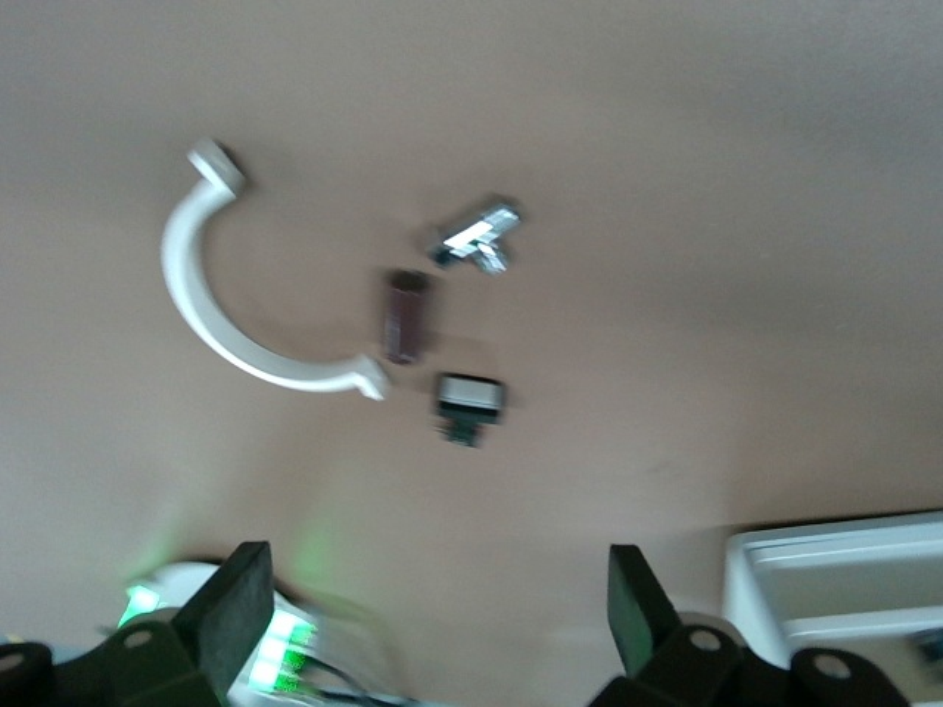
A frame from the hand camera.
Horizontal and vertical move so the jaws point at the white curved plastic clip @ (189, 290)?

left 0.187 m; up 0.089 m

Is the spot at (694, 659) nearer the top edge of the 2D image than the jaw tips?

no

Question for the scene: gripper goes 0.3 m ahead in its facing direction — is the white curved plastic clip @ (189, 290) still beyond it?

no

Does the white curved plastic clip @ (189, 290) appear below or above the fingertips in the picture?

above

